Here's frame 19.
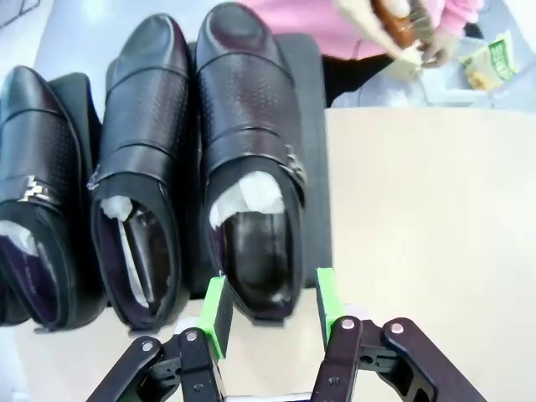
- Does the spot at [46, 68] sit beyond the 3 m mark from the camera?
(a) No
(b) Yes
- (a) No
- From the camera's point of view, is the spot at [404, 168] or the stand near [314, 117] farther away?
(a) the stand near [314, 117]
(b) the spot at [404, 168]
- (b) the spot at [404, 168]
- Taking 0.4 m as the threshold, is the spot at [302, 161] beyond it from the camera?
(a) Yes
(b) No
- (b) No
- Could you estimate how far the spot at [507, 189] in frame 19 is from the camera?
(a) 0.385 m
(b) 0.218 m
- (a) 0.385 m
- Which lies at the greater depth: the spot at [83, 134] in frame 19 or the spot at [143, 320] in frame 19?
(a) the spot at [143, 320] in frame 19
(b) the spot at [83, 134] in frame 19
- (b) the spot at [83, 134] in frame 19
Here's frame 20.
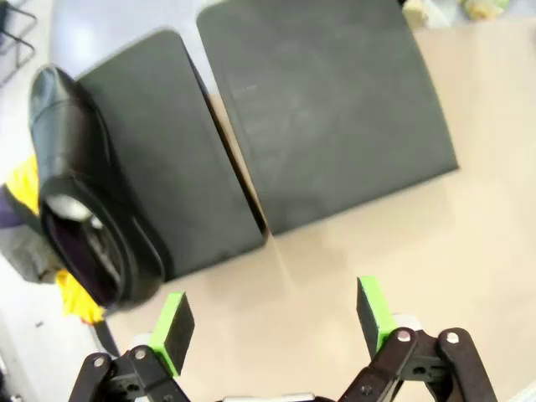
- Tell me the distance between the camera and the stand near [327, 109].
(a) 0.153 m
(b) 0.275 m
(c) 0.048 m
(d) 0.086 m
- (b) 0.275 m
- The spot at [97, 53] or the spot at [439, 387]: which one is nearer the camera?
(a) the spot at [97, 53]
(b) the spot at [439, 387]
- (b) the spot at [439, 387]
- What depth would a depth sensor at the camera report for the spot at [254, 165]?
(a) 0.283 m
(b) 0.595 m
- (a) 0.283 m
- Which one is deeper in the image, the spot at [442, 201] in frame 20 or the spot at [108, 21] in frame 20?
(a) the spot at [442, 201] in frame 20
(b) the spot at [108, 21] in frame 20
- (b) the spot at [108, 21] in frame 20
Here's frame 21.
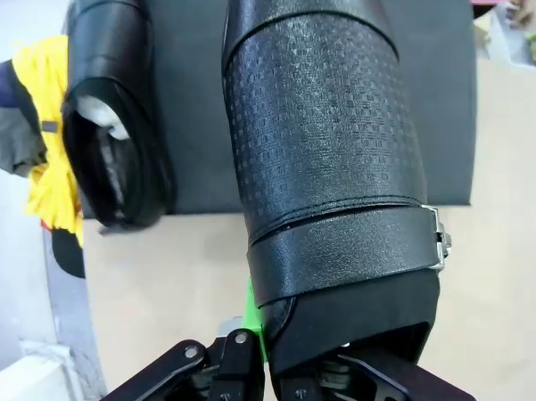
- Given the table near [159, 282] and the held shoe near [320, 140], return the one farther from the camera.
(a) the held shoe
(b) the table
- (b) the table
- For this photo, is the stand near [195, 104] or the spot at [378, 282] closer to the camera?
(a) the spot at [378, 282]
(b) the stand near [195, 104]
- (a) the spot at [378, 282]
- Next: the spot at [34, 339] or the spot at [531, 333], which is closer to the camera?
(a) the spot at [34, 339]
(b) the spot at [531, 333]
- (b) the spot at [531, 333]
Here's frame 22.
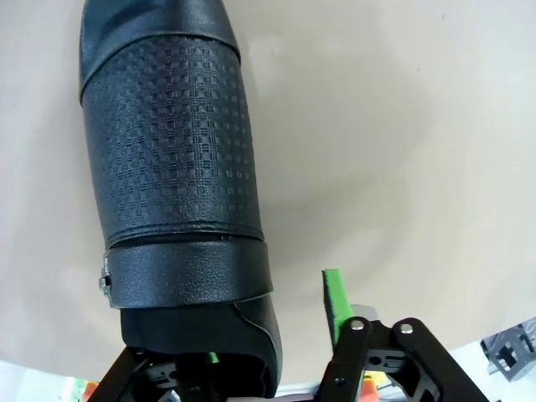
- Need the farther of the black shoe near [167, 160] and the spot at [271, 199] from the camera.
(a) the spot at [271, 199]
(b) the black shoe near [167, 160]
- (a) the spot at [271, 199]
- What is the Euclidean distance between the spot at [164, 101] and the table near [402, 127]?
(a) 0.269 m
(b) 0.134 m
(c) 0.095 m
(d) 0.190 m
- (b) 0.134 m
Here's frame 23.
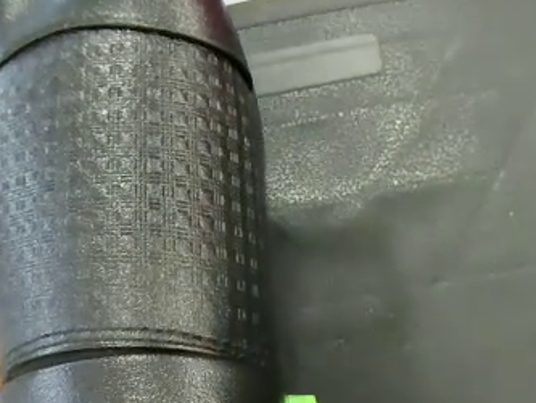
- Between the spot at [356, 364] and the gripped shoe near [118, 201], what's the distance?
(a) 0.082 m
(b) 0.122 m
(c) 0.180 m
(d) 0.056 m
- (b) 0.122 m
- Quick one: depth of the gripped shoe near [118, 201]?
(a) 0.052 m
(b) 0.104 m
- (b) 0.104 m
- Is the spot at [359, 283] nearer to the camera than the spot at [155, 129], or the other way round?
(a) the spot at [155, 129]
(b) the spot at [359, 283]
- (a) the spot at [155, 129]
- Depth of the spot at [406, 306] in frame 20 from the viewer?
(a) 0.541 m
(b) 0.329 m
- (b) 0.329 m
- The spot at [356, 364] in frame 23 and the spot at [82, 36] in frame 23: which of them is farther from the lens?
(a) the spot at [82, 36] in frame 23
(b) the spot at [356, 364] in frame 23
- (b) the spot at [356, 364] in frame 23
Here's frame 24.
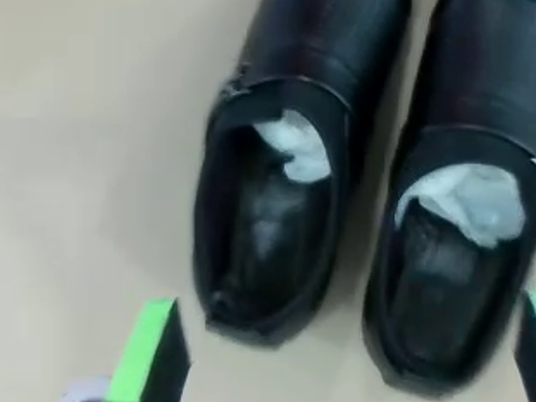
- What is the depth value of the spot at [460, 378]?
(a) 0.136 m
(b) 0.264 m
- (b) 0.264 m
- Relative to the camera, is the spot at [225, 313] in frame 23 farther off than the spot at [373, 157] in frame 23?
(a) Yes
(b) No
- (b) No
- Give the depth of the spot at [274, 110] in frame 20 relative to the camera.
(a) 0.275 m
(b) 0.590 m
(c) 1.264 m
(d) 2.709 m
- (a) 0.275 m
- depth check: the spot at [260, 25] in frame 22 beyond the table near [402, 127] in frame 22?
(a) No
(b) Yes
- (a) No
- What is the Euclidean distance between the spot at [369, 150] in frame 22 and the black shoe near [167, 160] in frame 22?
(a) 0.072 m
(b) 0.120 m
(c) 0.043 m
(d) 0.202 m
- (b) 0.120 m
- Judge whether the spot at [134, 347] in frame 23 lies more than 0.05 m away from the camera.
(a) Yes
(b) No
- (a) Yes
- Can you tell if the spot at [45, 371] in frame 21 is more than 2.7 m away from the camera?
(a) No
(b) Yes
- (a) No
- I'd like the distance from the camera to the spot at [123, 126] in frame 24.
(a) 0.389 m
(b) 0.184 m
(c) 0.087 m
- (a) 0.389 m
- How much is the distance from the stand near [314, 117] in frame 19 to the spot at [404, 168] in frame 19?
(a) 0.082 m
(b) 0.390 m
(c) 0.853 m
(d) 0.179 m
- (d) 0.179 m
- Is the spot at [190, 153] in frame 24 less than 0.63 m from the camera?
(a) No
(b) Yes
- (b) Yes
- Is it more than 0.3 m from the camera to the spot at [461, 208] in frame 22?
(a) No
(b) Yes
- (a) No
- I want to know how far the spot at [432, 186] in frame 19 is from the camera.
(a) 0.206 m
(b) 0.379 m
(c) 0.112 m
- (b) 0.379 m
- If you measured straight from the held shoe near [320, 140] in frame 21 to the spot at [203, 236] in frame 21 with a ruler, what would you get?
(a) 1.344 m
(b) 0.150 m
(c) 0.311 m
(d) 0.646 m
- (c) 0.311 m
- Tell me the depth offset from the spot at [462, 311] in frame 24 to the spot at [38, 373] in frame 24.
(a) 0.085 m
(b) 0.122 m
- (b) 0.122 m
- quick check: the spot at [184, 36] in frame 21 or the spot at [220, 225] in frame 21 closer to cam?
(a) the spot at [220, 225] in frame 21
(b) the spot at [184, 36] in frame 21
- (b) the spot at [184, 36] in frame 21
